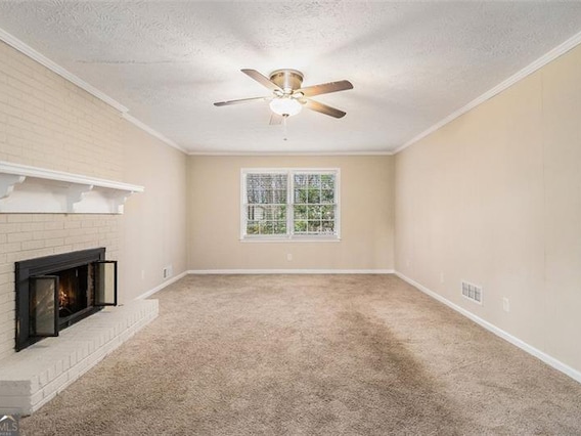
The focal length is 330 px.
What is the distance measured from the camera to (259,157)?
6814mm

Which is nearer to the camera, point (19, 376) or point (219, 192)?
point (19, 376)

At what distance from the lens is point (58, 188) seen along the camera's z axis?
9.25 feet

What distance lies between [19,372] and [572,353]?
3907mm

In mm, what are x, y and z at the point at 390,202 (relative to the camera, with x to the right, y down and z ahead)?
(2052, -325, 6875)

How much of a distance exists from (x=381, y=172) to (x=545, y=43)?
14.3 feet

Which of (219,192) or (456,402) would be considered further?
(219,192)

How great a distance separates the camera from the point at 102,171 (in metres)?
3.53

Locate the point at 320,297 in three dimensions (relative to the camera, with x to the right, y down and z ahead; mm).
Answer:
(447, 1186, 4954)

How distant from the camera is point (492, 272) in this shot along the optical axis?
11.6 ft

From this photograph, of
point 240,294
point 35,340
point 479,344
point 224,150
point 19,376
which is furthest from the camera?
point 224,150

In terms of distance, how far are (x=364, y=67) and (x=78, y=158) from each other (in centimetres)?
279

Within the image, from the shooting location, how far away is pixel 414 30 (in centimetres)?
229

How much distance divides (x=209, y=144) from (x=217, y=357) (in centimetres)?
411

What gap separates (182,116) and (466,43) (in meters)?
3.23

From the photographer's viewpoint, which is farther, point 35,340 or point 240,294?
point 240,294

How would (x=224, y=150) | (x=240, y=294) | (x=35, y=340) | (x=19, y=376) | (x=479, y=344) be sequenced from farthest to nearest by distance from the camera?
1. (x=224, y=150)
2. (x=240, y=294)
3. (x=479, y=344)
4. (x=35, y=340)
5. (x=19, y=376)

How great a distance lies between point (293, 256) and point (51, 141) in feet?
15.7

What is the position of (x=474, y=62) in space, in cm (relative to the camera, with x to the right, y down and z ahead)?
(154, -130, 281)

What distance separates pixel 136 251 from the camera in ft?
15.0

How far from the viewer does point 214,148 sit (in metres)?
6.34

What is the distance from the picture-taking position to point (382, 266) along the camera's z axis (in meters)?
6.87

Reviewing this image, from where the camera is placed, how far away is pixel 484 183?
3.67m
